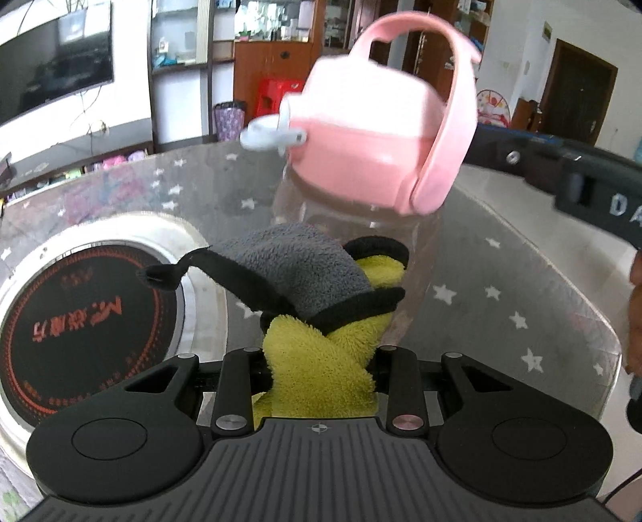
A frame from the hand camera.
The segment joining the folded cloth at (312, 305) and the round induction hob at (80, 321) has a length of 256 millimeters.
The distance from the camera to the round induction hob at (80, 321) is 217 millimeters.
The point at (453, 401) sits 74 millimeters from the camera.
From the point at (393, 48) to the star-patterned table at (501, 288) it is 5182 millimeters.
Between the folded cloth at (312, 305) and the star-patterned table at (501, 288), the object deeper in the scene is the star-patterned table.
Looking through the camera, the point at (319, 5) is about 1771 millimeters away.
